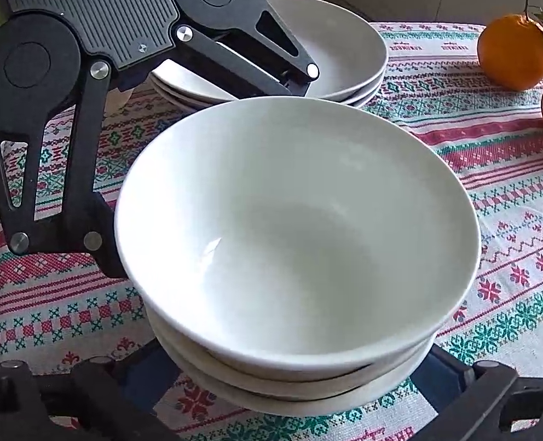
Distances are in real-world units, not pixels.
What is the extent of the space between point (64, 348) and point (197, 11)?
0.168m

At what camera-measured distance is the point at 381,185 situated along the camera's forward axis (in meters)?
0.143

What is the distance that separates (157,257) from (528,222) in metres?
0.247

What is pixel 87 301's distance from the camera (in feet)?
0.636

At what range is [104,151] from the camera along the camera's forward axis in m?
0.267

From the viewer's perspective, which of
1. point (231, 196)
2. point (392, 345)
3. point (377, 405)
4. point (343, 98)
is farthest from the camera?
point (343, 98)

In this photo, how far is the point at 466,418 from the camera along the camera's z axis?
0.064m

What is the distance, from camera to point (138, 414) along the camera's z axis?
0.225ft

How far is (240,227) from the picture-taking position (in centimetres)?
14.9

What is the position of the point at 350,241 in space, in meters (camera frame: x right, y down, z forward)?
(0.029, 0.007, 0.146)

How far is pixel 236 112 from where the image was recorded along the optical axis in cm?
14.0

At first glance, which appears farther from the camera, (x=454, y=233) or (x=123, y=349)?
(x=123, y=349)

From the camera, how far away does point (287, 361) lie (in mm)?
80

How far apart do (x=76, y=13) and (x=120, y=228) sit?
0.091 m

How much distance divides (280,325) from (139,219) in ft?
0.182

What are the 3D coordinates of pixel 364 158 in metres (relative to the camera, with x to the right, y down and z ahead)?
(0.034, -0.023, 0.145)

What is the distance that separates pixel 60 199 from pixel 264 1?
17.2cm

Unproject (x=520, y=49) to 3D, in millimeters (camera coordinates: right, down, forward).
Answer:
(236, -169, 314)

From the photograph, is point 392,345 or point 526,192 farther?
point 526,192

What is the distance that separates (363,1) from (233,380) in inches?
68.67

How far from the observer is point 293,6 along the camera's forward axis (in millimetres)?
330

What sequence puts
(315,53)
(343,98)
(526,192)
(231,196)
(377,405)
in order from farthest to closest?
(315,53)
(526,192)
(343,98)
(377,405)
(231,196)
